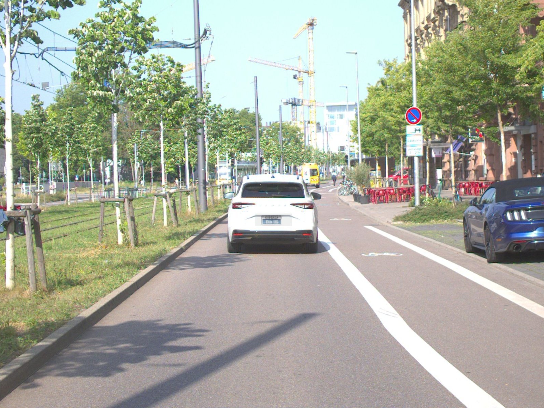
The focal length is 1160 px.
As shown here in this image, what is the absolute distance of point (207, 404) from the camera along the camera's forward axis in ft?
25.8

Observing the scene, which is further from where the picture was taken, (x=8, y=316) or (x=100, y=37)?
(x=100, y=37)

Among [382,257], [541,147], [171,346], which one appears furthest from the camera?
[541,147]

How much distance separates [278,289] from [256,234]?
24.2ft

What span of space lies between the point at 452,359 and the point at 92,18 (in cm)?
1564

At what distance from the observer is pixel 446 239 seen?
82.6ft

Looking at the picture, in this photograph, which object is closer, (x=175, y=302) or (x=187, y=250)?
(x=175, y=302)

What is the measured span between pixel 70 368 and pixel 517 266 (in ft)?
34.6

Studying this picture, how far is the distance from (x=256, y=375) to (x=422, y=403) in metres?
1.51

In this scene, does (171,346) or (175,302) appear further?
(175,302)

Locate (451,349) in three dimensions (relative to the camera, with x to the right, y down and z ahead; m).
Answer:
(1.59, 1.28, 10.32)

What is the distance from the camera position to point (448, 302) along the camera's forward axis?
13756mm

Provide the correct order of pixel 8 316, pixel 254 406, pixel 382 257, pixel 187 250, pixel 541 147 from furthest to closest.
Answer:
pixel 541 147 → pixel 187 250 → pixel 382 257 → pixel 8 316 → pixel 254 406

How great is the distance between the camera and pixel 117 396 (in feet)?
26.6

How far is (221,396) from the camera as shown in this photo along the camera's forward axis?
8234mm

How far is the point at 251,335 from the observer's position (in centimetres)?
1104

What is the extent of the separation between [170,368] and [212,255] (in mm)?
11541

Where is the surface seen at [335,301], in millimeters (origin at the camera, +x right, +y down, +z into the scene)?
(754, 1147, 13754)

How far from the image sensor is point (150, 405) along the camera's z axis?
7.80 meters

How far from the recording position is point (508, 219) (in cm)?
1923

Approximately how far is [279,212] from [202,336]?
11385 mm

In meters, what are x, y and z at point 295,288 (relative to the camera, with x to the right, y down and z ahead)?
(0.32, 1.11, 15.49)

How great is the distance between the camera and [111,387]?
843 centimetres
